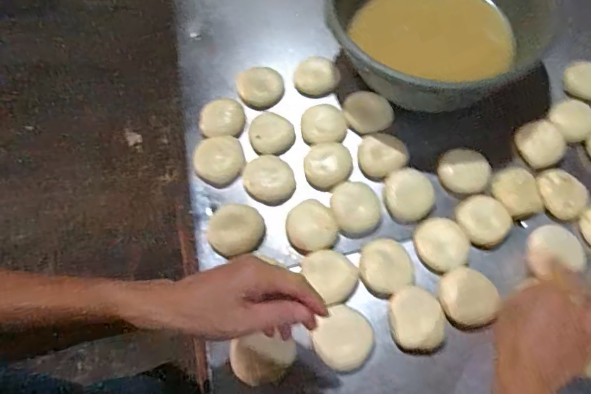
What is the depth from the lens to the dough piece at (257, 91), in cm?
63.7
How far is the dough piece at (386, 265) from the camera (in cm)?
51.5
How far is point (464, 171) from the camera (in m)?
0.571
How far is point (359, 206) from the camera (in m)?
0.543
